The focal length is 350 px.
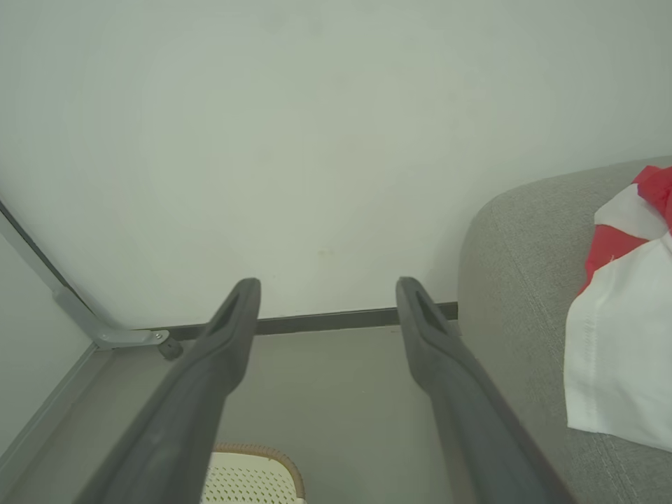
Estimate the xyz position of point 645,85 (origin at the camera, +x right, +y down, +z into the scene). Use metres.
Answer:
(0.402, -0.217, 0.421)

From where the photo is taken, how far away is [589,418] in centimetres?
20.9

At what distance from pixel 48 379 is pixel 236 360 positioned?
928mm

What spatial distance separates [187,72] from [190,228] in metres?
0.28

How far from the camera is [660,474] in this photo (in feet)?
0.57

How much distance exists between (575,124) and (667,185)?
296 mm

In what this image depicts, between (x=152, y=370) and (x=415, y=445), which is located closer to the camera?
(x=415, y=445)

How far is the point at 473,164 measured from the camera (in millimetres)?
518

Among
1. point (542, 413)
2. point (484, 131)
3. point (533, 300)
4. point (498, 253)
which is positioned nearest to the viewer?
point (542, 413)

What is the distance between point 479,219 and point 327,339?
43.2cm

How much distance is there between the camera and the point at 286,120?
0.52 meters

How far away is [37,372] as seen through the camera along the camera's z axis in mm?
718

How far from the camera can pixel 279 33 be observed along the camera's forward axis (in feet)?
1.47

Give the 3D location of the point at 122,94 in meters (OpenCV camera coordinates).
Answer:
(-0.335, -0.247, 0.526)

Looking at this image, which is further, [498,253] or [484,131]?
[484,131]

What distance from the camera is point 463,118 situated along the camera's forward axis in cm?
48.1

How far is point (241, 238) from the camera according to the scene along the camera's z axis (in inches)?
26.15
